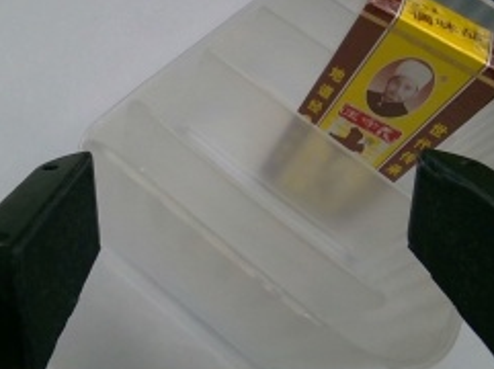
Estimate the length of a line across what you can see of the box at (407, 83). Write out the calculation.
Real span ≈ 5.9 cm
Edge pixels: (342, 43), (465, 120)
Span in the image = √((465 − 342)² + (120 − 43)²) = 145 px
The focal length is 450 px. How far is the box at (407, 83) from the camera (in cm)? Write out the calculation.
Distance = focal length × real span ÷ span in the image = 450 × 5.9 ÷ 145 = 18.3 cm
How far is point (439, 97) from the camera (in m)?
0.176
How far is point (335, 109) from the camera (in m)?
0.204
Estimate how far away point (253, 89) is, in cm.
21.4
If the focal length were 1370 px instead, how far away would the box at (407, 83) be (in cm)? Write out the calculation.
Distance = focal length × real span ÷ span in the image = 1370 × 5.9 ÷ 145 = 55.7 cm
